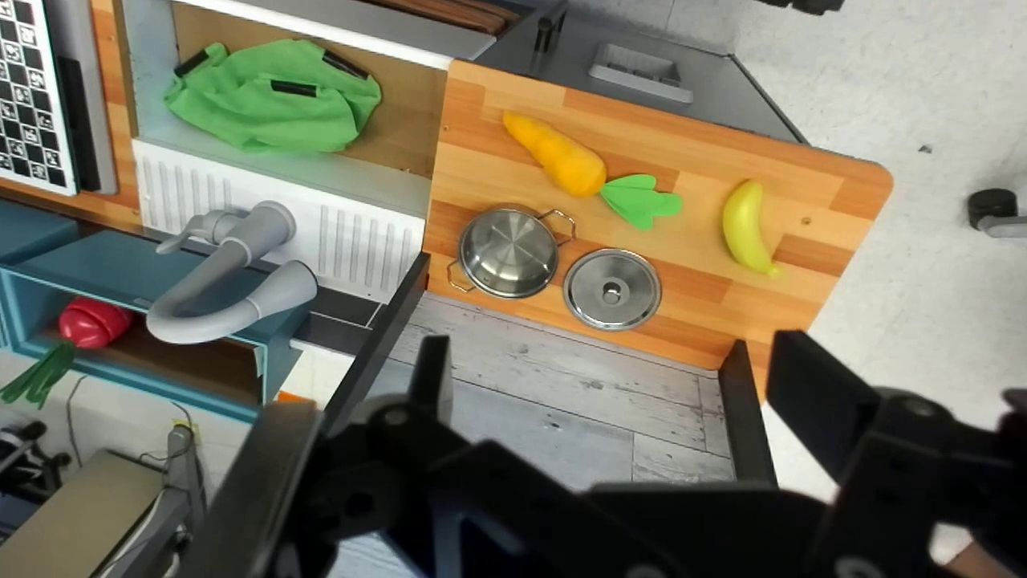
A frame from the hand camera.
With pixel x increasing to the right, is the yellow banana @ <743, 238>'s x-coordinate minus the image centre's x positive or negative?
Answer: positive
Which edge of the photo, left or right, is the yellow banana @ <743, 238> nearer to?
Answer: right
